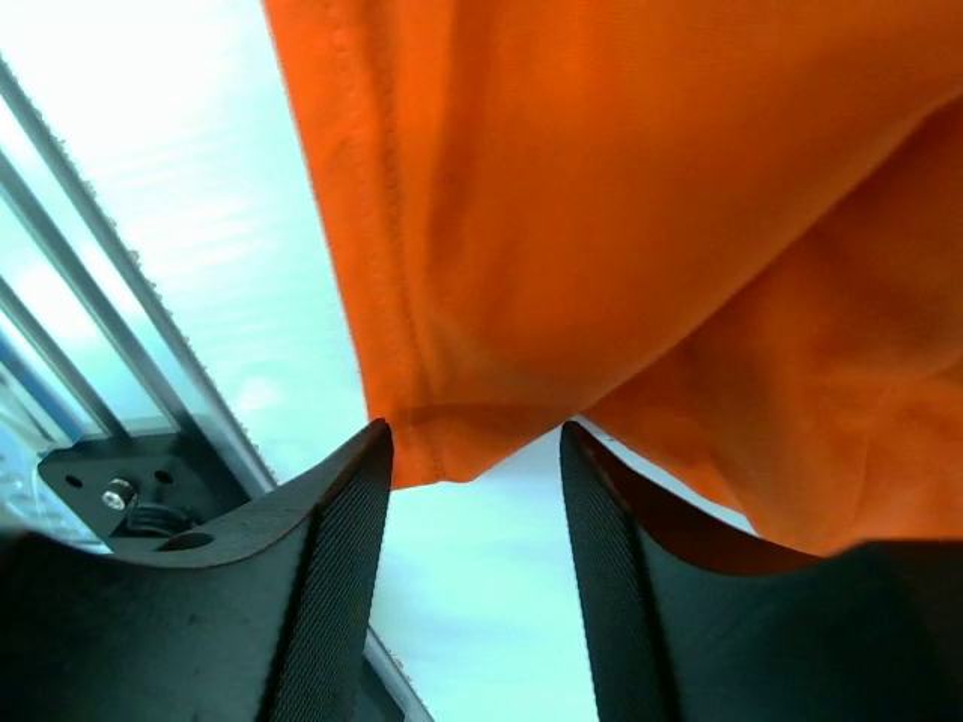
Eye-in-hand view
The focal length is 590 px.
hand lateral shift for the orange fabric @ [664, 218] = 0.035 metres right
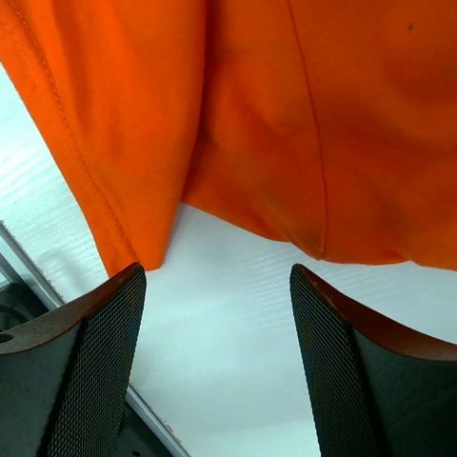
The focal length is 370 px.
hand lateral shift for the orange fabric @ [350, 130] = 0.050 metres right
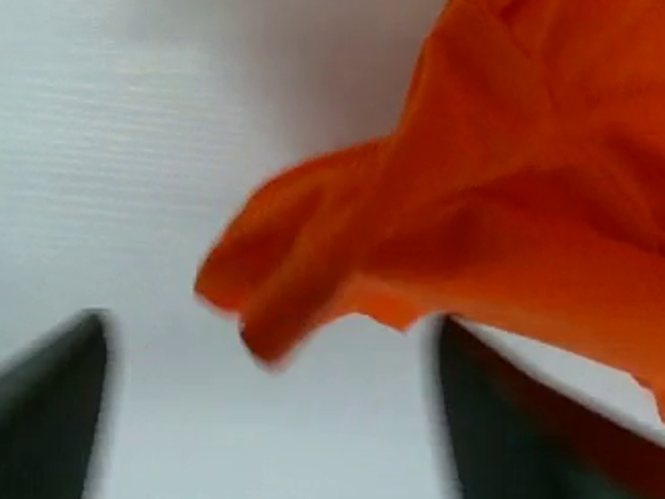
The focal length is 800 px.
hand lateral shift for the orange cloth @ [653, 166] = 0.105 metres right
